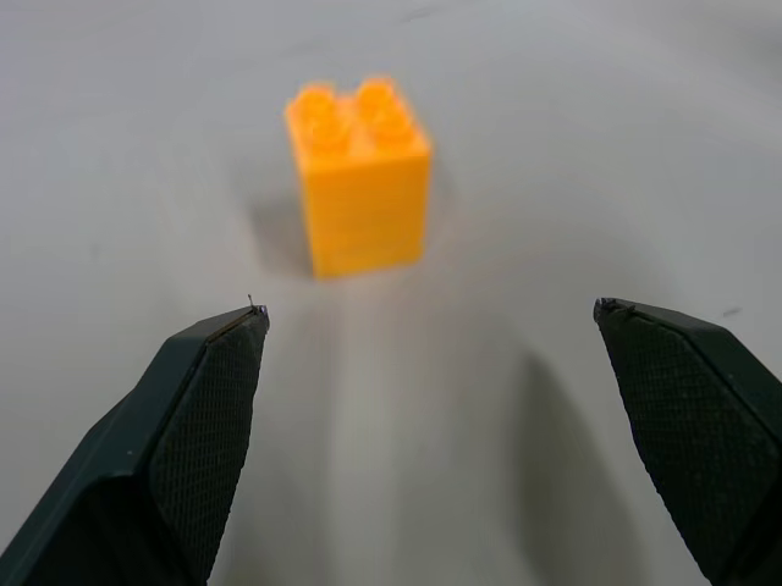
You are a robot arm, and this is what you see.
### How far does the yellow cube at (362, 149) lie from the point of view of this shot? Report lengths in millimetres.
Approx. 114 millimetres

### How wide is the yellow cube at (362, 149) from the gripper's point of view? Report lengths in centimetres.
Approx. 3.1 centimetres

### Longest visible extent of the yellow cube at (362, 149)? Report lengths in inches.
Approx. 1.8 inches

